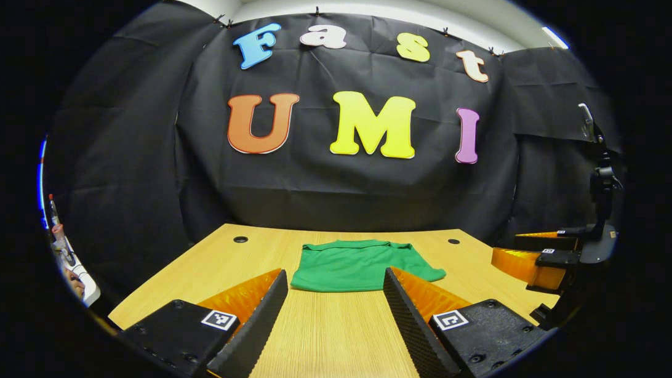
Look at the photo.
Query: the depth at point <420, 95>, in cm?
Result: 72.1 cm from the camera.
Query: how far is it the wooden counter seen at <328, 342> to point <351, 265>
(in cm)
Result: roughly 26.4 cm
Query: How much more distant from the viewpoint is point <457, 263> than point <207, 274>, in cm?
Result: Just about 9.5 cm.
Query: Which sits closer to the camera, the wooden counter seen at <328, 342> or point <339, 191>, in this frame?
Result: The wooden counter seen at <328, 342> is nearer the lens.
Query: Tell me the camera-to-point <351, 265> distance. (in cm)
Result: Depth: 47.4 cm.
